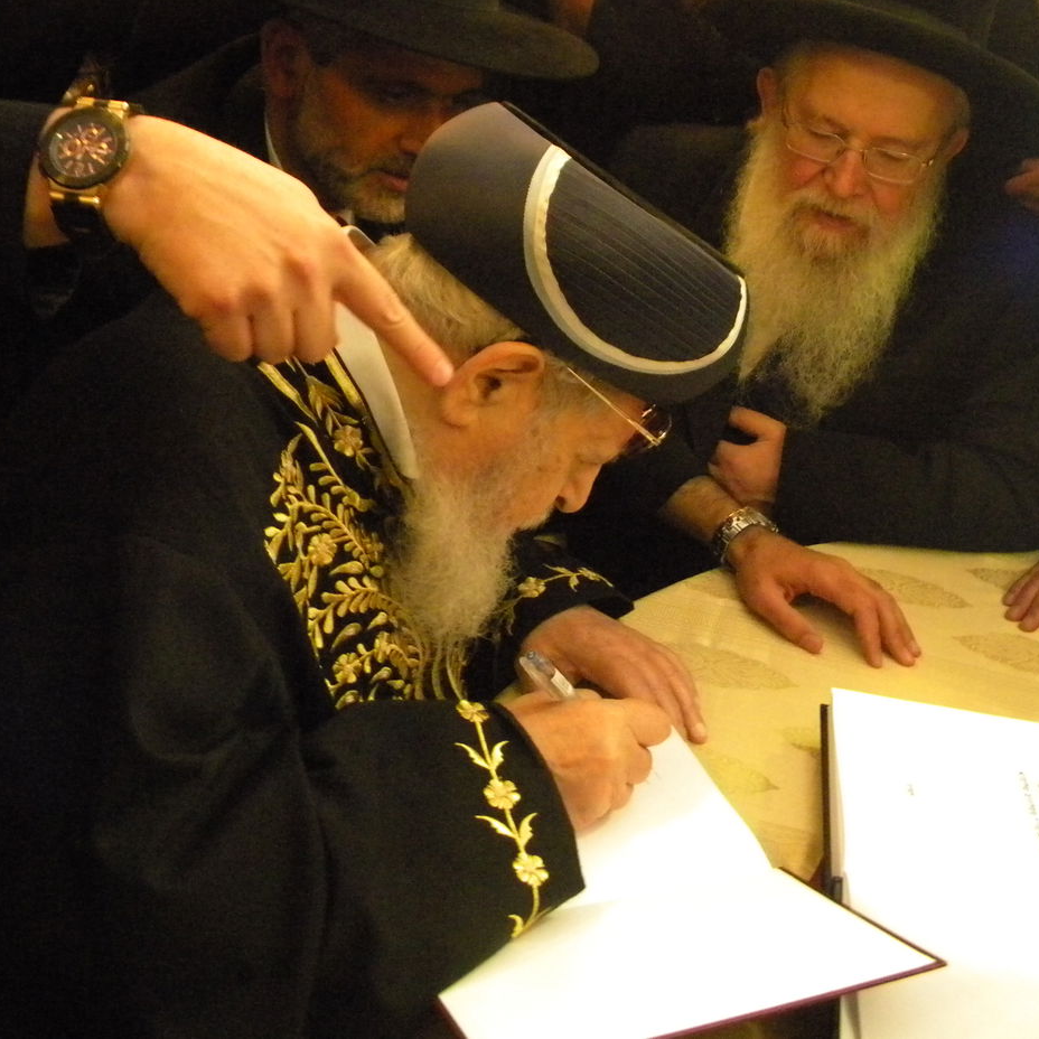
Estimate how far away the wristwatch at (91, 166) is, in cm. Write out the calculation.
Edge pixels: (97, 97), (69, 241)
Real size ≈ 7.2 cm
Size in the image = √((97 - 69)² + (241 - 97)²) = 147 px
Focal length ≈ 1270 px
Depth = focal length × real size / size in the image = 1270 × 7.2 / 147 = 62.2 cm
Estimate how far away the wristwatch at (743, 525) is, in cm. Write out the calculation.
Edge pixels: (713, 552), (768, 518)
Real size ≈ 5.8 cm
Size in the image = √((768 - 713)² + (552 - 518)²) = 65 px
Depth = focal length × real size / size in the image = 1270 × 5.8 / 65 = 113.3 cm
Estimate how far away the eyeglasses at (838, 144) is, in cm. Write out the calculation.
Edge pixels: (779, 120), (932, 166)
Real size ≈ 14.6 cm
Size in the image = √((932 - 779)² + (166 - 120)²) = 160 px
Depth = focal length × real size / size in the image = 1270 × 14.6 / 160 = 115.9 cm
